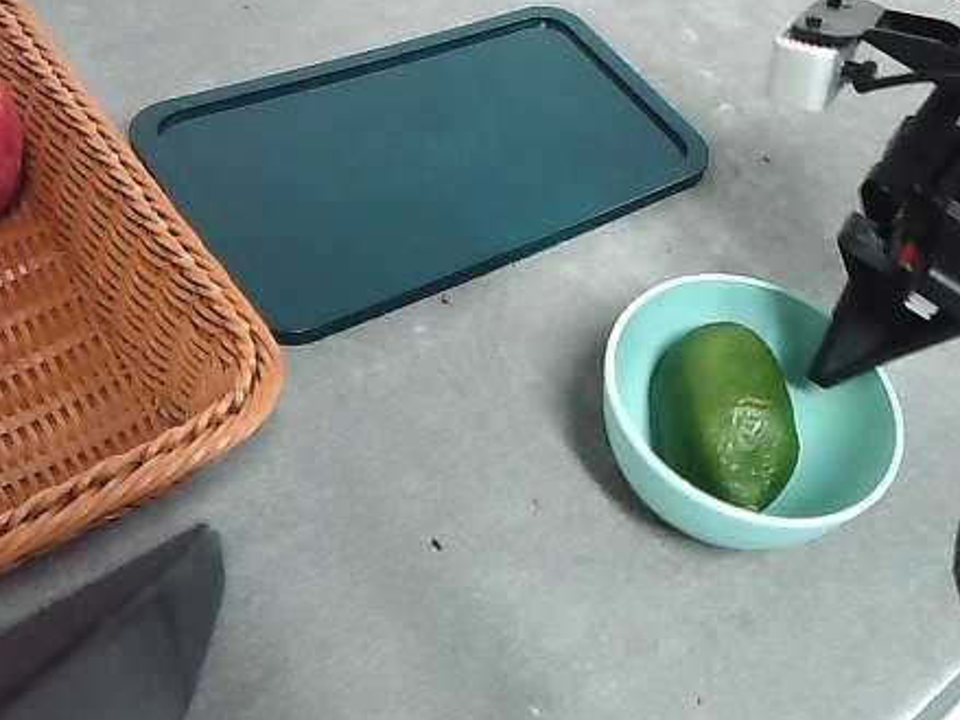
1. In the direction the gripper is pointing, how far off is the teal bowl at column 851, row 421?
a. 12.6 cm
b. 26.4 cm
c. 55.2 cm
b
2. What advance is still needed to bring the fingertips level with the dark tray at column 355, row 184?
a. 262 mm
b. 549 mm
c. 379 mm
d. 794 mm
c
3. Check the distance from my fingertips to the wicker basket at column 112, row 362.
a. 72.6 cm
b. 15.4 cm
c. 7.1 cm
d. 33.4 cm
d
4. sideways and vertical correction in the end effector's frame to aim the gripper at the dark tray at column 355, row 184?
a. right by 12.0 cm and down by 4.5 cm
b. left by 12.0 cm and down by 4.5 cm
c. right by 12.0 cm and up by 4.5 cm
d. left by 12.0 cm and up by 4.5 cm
b
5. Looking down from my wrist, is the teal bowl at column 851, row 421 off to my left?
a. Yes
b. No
b
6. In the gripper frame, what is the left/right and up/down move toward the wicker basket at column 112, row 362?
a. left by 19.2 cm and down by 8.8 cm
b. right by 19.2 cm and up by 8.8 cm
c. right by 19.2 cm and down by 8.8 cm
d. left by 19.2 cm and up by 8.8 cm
a
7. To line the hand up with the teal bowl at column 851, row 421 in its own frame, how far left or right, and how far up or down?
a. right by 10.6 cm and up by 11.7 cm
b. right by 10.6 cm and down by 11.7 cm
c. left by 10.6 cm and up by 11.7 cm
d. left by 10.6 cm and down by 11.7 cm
b
